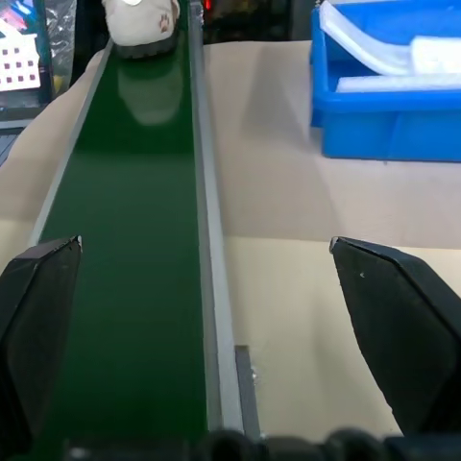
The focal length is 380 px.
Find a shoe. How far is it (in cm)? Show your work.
Location: (143, 29)
Endpoints: (109, 29), (178, 29)
Apparent size = 178 - 109 = 69 px
Physical size ≈ 6.8 cm
Depth = focal length * physical size / apparent size = 380 * 6.8 / 69 = 37.4 cm
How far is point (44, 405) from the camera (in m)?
0.073
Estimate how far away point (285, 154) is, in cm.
32.9
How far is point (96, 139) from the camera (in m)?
0.266
